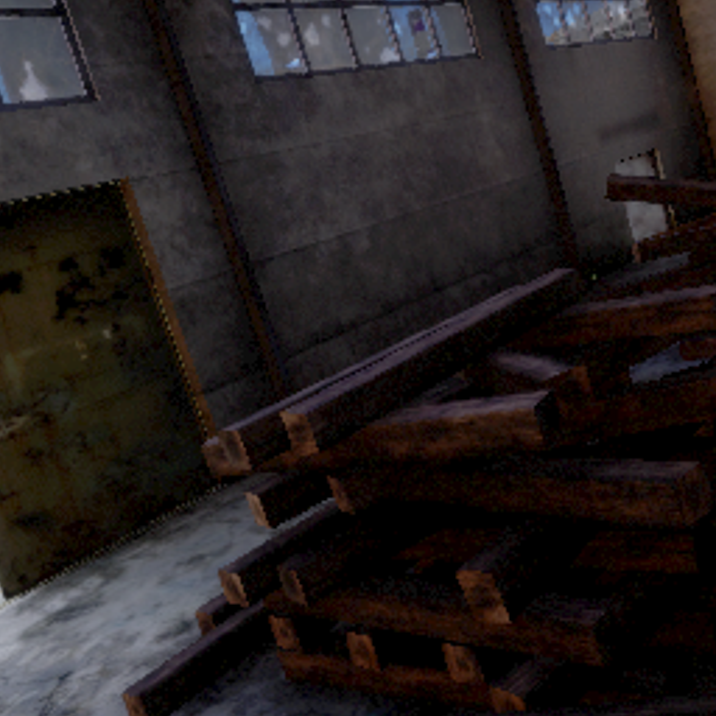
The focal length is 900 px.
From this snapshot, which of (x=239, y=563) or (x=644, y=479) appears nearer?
(x=644, y=479)

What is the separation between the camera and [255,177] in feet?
40.0

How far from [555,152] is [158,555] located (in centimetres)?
1180

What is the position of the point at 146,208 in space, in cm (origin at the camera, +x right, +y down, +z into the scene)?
(-244, -180, 1097)

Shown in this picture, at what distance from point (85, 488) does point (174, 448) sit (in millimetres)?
1200

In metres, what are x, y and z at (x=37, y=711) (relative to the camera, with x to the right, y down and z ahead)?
(-2.26, 2.54, 6.82)

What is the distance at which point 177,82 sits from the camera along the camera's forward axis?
37.1ft

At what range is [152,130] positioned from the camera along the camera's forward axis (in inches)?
439

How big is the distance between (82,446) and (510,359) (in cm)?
642

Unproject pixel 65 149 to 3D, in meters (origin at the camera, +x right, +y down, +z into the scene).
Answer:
(-3.17, -2.33, 10.34)

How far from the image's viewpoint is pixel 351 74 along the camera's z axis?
1368 centimetres

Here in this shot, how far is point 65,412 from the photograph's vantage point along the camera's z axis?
33.7 ft

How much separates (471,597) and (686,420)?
188 centimetres

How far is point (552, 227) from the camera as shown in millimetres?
17231

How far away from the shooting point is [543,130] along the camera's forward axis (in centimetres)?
1693

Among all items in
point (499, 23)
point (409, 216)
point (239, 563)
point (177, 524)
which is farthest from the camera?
point (499, 23)

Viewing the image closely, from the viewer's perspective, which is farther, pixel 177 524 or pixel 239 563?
pixel 177 524

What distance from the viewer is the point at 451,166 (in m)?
15.2

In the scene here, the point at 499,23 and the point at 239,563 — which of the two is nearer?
the point at 239,563

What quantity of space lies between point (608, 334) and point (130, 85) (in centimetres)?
739

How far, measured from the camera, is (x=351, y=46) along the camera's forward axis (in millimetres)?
13833

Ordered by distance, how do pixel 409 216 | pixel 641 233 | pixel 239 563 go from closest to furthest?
pixel 239 563, pixel 409 216, pixel 641 233

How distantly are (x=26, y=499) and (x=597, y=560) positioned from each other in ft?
22.4
